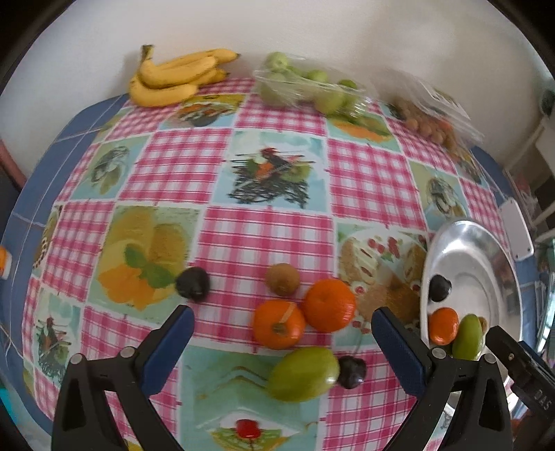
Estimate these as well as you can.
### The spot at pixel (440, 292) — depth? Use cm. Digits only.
16.3

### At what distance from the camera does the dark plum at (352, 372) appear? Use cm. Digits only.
13.0

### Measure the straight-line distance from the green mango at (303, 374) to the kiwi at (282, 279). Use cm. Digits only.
7.0

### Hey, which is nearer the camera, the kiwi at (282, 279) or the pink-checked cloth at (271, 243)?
kiwi

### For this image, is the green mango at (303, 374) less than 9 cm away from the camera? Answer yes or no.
no

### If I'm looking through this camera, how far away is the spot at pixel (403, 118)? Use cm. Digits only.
30.6

